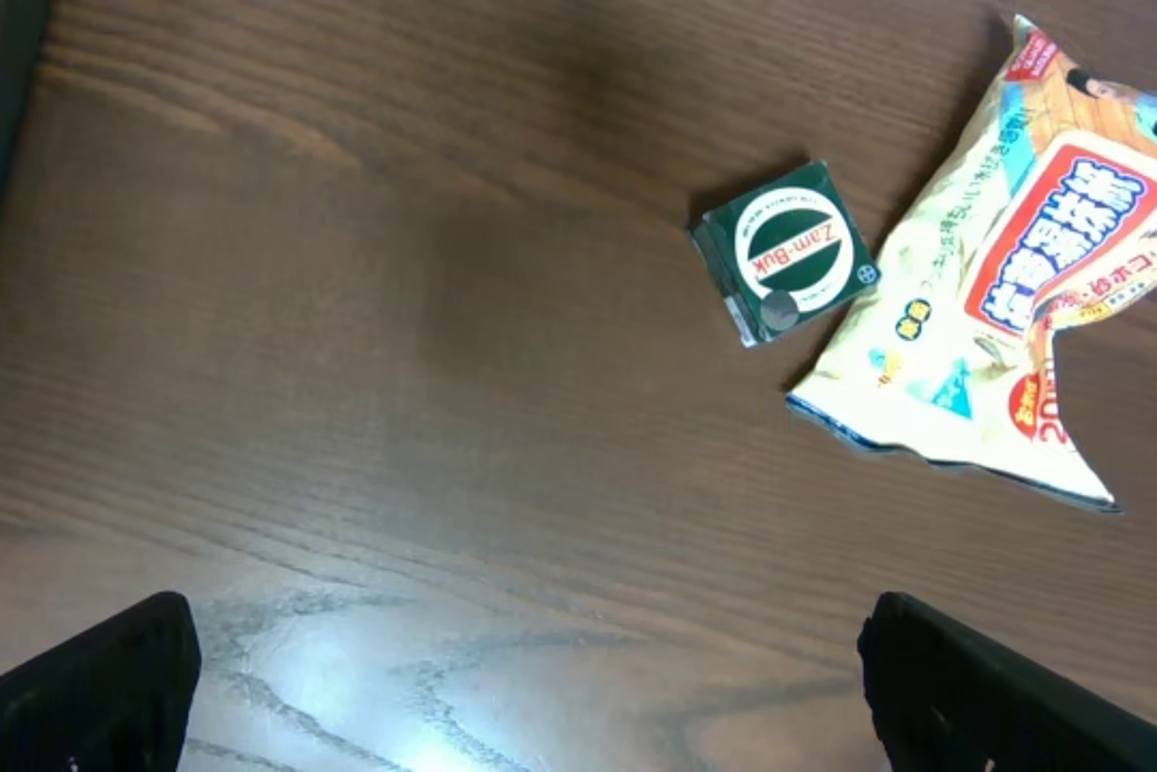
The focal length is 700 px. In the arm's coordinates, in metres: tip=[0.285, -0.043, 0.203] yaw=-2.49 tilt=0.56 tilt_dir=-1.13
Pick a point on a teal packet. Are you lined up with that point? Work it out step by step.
Teal packet: pixel (778, 239)
Spot straight below the gripper: (456, 508)
Error right in the picture ≈ 0.137 m
Error up in the picture ≈ 0.118 m
Picture right, in the arm's axes = (cos(yaw), sin(yaw)) = (cos(-2.49), sin(-2.49)) = (-0.795, -0.606)
Picture up, in the arm's axes = (-sin(yaw), cos(yaw)) = (0.606, -0.795)
Move = error right · picture right + error up · picture up = 0.137 · (-0.795, -0.606) + 0.118 · (0.606, -0.795) = (-0.037, -0.177) m
Goal = tip + move = (0.285, -0.043) + (-0.037, -0.177) = (0.248, -0.220) m
Distance to move = √((-0.037)² + (-0.177)²) = 0.181 m
Lined up (within 0.02 m)? 0.181 ≥ 0.02, so no
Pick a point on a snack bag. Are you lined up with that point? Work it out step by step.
Snack bag: pixel (1055, 221)
Spot straight below the gripper: (456, 508)
Error right in the picture ≈ 0.245 m
Error up in the picture ≈ 0.123 m
Picture right, in the arm's axes = (cos(yaw), sin(yaw)) = (cos(-2.49), sin(-2.49)) = (-0.795, -0.606)
Picture up, in the arm's axes = (-sin(yaw), cos(yaw)) = (0.606, -0.795)
Move = error right · picture right + error up · picture up = 0.245 · (-0.795, -0.606) + 0.123 · (0.606, -0.795) = (-0.120, -0.246) m
Goal = tip + move = (0.285, -0.043) + (-0.120, -0.246) = (0.165, -0.289) m
Distance to move = √((-0.120)² + (-0.246)²) = 0.274 m
Lined up (within 0.02 m)? 0.274 ≥ 0.02, so no
